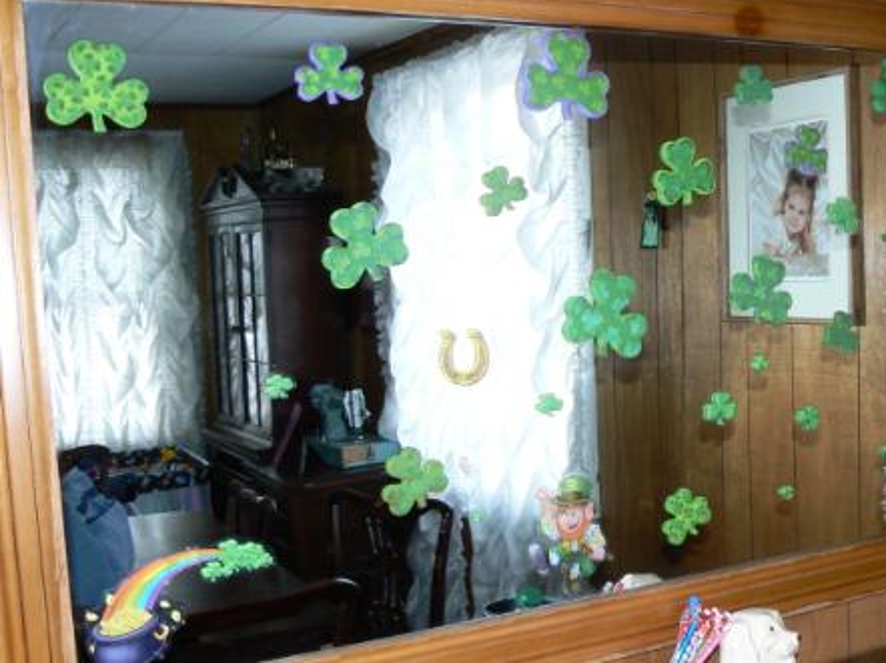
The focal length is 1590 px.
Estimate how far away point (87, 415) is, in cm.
185.9
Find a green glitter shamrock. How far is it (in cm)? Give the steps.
Location: (95, 89)
Endpoints: (47, 79), (145, 99)
Size in pixels = sqrt((145 - 47)**2 + (99 - 79)**2) = 100 px
Actual size ~ 11.5 cm
Depth = focal length * actual size / size in pixels = 1590 * 11.5 / 100 = 182.8 cm
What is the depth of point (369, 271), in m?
2.011
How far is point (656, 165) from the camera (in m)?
2.309
